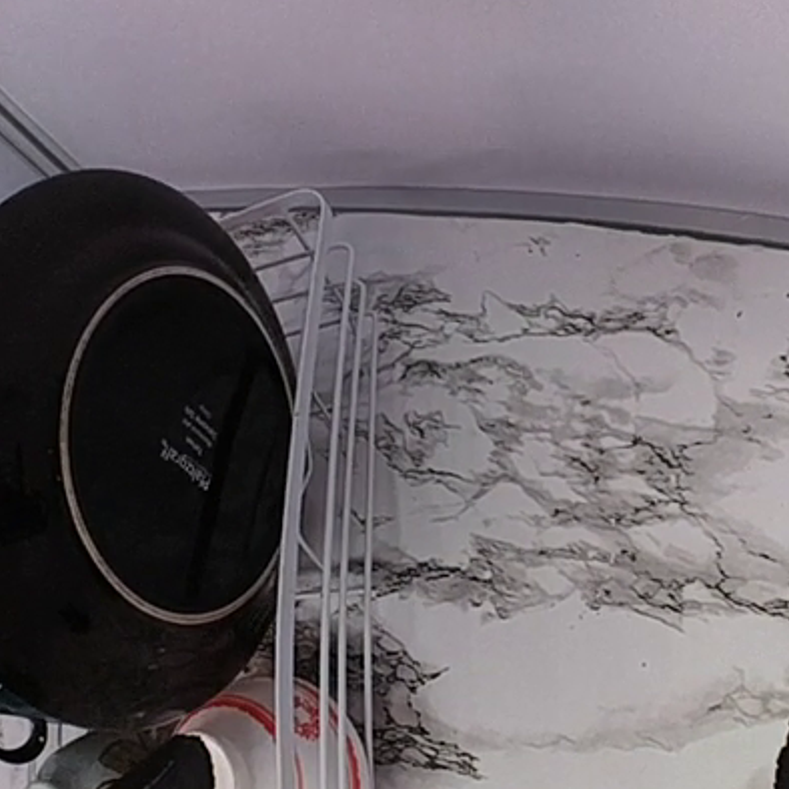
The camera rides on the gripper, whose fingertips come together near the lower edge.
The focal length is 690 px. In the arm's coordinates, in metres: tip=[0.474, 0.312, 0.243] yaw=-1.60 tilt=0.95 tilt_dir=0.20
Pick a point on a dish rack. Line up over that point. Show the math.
Dish rack: pixel (329, 595)
Going straight down, the gripper lands at: (640, 748)
Offset right in the picture ≈ -0.158 m
Offset up in the picture ≈ 0.082 m
Picture right, in the arm's axes = (cos(yaw), sin(yaw)) = (cos(-1.60), sin(-1.60)) = (-0.029, -1.000)
Picture up, in the arm's axes = (-sin(yaw), cos(yaw)) = (1.000, -0.029)
Move = offset right * picture right + offset up * picture up = -0.158 * (-0.029, -1.000) + 0.082 * (1.000, -0.029) = (0.087, 0.156) m
Target = tip + move = (0.474, 0.312) + (0.087, 0.156) = (0.561, 0.468) m
Distance to move = sqrt(0.087^2 + 0.156^2) = 0.179 m
Lined up before the move (within 0.02 m)? 0.179 >= 0.02, so no
